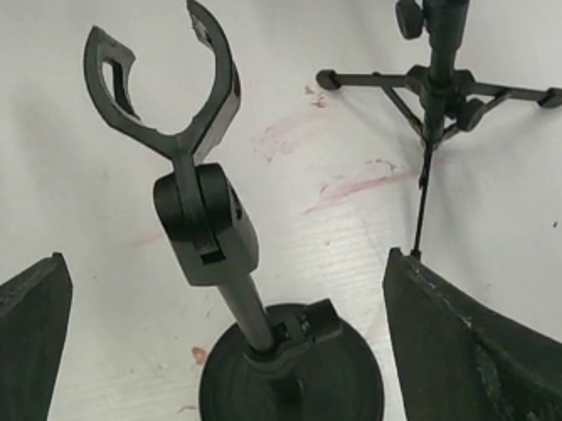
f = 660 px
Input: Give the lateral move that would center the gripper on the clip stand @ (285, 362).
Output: Looks like 2.1 cm to the right.
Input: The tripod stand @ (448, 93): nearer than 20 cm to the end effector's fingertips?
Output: nope
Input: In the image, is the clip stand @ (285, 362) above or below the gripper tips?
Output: In the image, the clip stand @ (285, 362) is below the gripper tips.
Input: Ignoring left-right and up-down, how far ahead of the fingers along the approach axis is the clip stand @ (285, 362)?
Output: Around 5.3 cm forward.
